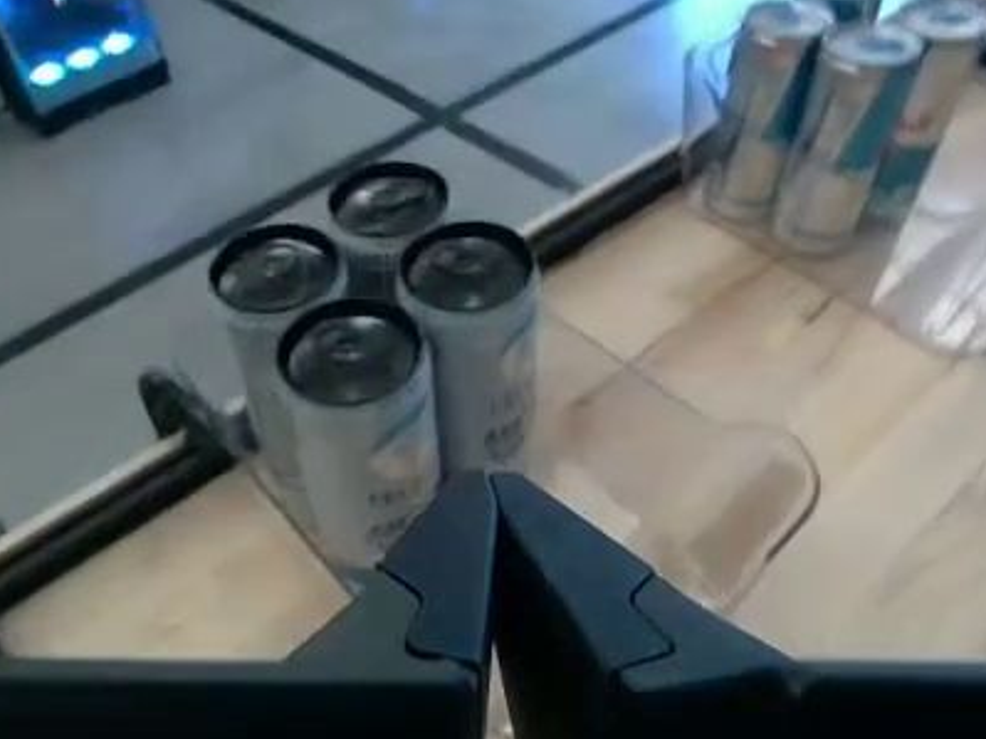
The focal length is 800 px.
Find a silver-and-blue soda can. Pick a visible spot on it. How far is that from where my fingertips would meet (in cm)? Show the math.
Where the fingertips would meet: pixel (487, 514), depth ≈ 11.0 cm
Silver-and-blue soda can: pixel (868, 60), depth ≈ 44.4 cm
Ahead = object depth − fingertip depth = 44.4 − 11.0 = 33.4 cm
Right of the fingertips ≈ 24.4 cm
Down from the fingertips ≈ -19.5 cm
Total distance = √(ahead² + right² + down²) = √(33.4² + 24.4² + (-19.5)²) = 45.7 cm
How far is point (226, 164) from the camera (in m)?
2.218
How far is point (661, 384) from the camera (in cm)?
47.7
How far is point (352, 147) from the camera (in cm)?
221.7
